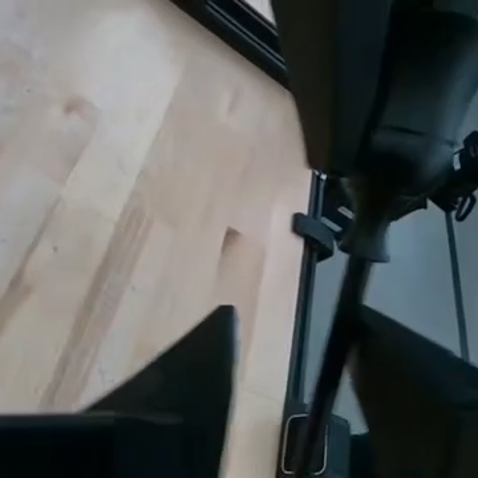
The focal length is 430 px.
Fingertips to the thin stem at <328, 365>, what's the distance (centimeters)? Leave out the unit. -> 1.8
